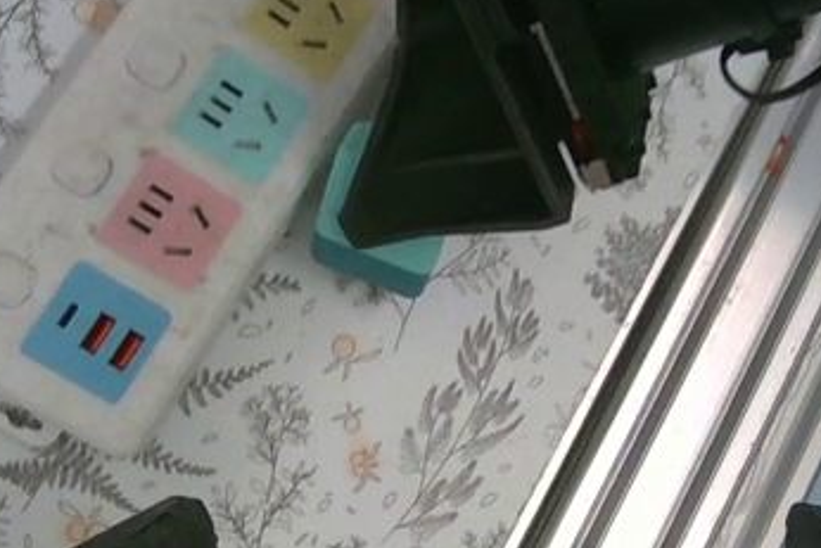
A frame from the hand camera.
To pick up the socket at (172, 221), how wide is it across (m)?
The socket at (172, 221): about 0.034 m.
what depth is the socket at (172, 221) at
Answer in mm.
The socket at (172, 221) sits about 296 mm away.
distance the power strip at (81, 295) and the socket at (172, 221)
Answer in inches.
Close to 1.4 in.
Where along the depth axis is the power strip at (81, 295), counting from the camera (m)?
Roughly 0.289 m from the viewpoint.
